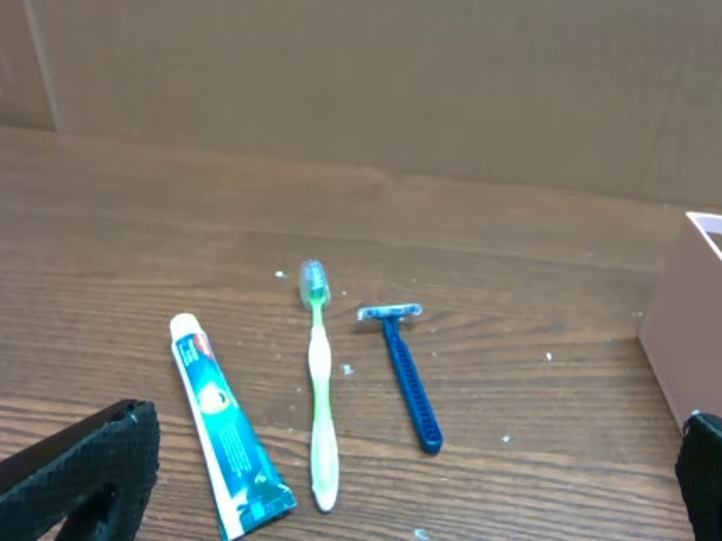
> What is the depth gap between the gripper fingertips and the blue razor, along the approach direction only?
[1] 36.0 cm [2] 16.1 cm [3] 10.8 cm [4] 24.1 cm
4
> The blue razor: left or right of the hand?
[1] right [2] left
2
